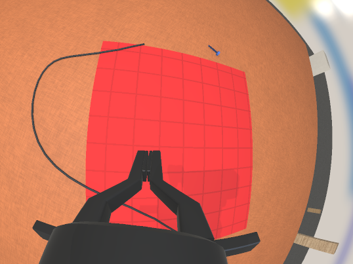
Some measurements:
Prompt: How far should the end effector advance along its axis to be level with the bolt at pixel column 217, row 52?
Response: roughly 198 mm

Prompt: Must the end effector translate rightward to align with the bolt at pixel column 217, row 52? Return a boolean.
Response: true

